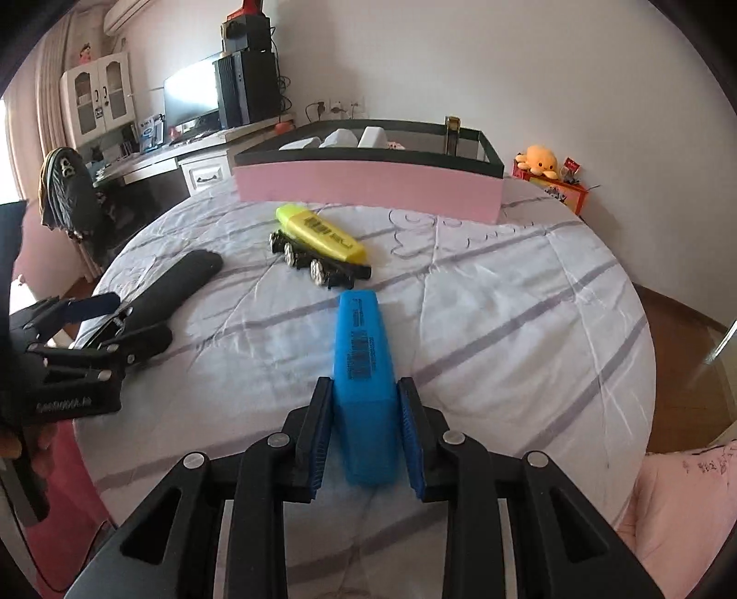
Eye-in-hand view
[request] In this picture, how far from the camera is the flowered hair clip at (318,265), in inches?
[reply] Around 6.9 inches.
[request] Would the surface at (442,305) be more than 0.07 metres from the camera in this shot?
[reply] Yes.
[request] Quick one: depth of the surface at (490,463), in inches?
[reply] Around 2.5 inches.
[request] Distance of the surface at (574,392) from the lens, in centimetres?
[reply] Around 10.9 centimetres.
